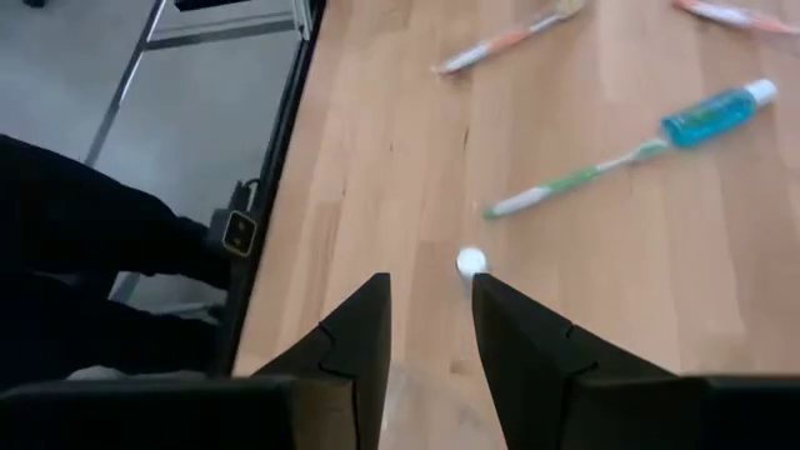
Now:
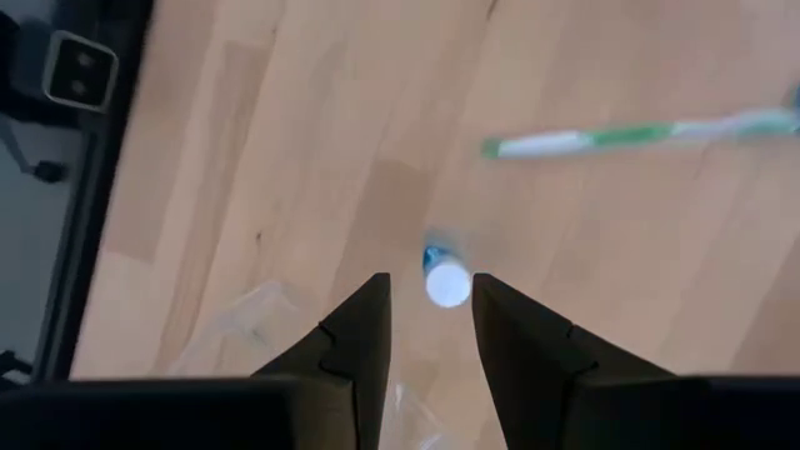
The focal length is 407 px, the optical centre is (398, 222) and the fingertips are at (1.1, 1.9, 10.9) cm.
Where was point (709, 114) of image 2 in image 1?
[616, 154]
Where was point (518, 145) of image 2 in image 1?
[505, 203]
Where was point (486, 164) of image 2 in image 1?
[488, 224]
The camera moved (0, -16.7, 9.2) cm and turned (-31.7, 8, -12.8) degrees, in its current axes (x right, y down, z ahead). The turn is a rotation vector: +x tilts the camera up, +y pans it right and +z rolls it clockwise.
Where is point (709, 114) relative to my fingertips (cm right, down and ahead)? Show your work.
Same point in image 1: (616, 154)
Lens distortion: small
Corrected for the turn = (616, 154) rotated by (31.7, -8, 12.8) degrees = (629, -53)
Shift in y = -53 - 114 = -167 px
Pixels from centre = -53 - 222 = -275 px
Depth = (focal length * move down - pixels from centre * move ahead) / shift = (407 * (-16.7) - (-275) * 9.2) / (-167) = (-6796.9 - (-2530)) / (-167) = -4266.9 / (-167) = 25.6 cm
Right of the camera: about 19.8 cm
Down from the camera: about -6.9 cm
From the fingertips = (right, down, depth) - fingertips = (19.8, -6.9, 25.6) - (1.1, 1.9, 10.9) = (18.7, -8.8, 14.7) cm
Between the fingers? no
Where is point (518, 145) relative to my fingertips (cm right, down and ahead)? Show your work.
Same point in image 1: (505, 203)
Lens distortion: small
Corrected for the turn = (505, 203) rotated by (31.7, -8, 12.8) degrees = (489, -25)
Shift in y = -25 - 145 = -170 px
Pixels from centre = -25 - 222 = -247 px
Depth = (focal length * move down - pixels from centre * move ahead) / shift = (407 * (-16.7) - (-247) * 9.2) / (-170) = (-6796.9 - (-2272.4)) / (-170) = -4524.5 / (-170) = 26.6 cm
Right of the camera = (x - centre x) * depth / focal length = (518 - 398) * 26.6 / 407 = 7.8 cm
Down from the camera = (y - centre y) * depth / focal length = (145 - 222) * 26.6 / 407 = -5.0 cm
From the fingertips = (right, down, depth) - fingertips = (7.8, -5.0, 26.6) - (1.1, 1.9, 10.9) = (6.7, -6.9, 15.7) cm
Between the fingers? no
